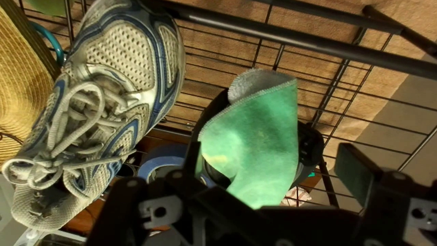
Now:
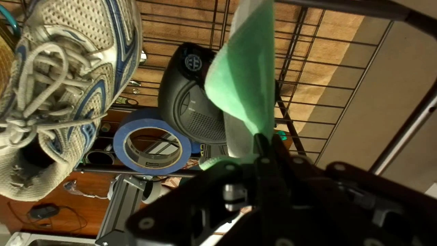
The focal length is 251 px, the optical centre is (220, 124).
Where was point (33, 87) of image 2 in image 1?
[65, 125]
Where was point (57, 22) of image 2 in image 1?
[100, 62]
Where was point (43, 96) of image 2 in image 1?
[74, 136]
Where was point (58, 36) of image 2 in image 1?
[99, 74]
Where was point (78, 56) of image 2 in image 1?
[115, 96]
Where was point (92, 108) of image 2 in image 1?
[121, 146]
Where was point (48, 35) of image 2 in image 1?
[89, 74]
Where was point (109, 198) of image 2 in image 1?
hidden
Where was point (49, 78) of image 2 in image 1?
[83, 115]
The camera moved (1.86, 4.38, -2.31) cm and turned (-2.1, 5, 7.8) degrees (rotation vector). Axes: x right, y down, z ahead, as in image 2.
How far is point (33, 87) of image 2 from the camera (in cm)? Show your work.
Match in image 1: (65, 125)
Lens distortion: small
With the camera's turn undone = (65, 125) rotated by (2.1, -5, -7.8) degrees = (34, 139)
Disparity in y = 139 − 87 = 52 px
Pixels from centre = 139 − 124 = 15 px
Depth = (focal length × move down − pixels from centre × move ahead) / disparity = (251 × 4.38 − 15 × (-2.31)) / 52 = (1099.38 − (-34.65)) / 52 = 1134.03 / 52 = 21.8 cm
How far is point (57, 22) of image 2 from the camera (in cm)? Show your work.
Match in image 1: (100, 62)
Lens distortion: small
With the camera's turn undone = (100, 62) rotated by (2.1, -5, -7.8) degrees = (62, 68)
Disparity in y = 68 − 22 = 46 px
Pixels from centre = 68 − 124 = -56 px
Depth = (focal length × move down − pixels from centre × move ahead) / disparity = (251 × 4.38 − (-56) × (-2.31)) / 46 = (1099.38 − 129.36) / 46 = 970.02 / 46 = 21.1 cm
